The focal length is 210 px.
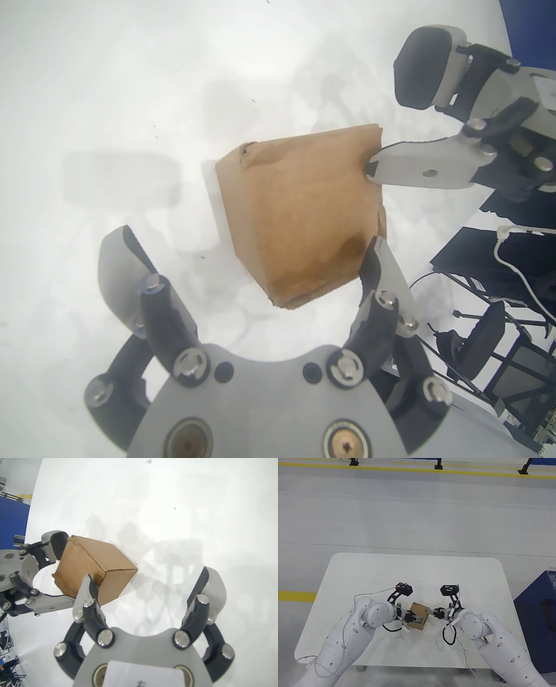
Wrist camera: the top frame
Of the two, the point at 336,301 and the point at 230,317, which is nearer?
the point at 230,317

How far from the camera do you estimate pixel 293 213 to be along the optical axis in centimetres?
9.8

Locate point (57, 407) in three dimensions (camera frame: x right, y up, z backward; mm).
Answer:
(-173, -145, -147)

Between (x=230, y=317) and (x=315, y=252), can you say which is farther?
(x=230, y=317)

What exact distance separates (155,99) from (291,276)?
0.485ft

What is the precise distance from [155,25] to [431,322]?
7.217 feet

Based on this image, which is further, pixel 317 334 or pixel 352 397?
pixel 317 334

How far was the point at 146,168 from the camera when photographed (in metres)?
0.144

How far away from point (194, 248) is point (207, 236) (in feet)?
0.045

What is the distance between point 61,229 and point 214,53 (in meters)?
0.163

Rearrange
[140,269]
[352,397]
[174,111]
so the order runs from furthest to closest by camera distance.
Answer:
[174,111] > [140,269] > [352,397]

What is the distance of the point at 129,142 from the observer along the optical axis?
13.7 cm

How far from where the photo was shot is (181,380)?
54 mm

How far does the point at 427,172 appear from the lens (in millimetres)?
97

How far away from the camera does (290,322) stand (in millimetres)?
213

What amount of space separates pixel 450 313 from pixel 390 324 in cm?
229.7

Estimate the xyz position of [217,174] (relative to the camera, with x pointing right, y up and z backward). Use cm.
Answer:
(-4.0, 4.1, -15.6)

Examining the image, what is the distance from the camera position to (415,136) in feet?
0.748

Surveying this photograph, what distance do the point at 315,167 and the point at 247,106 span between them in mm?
99

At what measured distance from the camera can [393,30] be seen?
19.3cm

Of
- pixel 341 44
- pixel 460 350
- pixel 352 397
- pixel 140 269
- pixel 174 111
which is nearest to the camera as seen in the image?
pixel 352 397

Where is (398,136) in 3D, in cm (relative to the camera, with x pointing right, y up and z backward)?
(13.8, 10.0, -21.9)

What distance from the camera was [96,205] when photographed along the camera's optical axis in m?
0.137
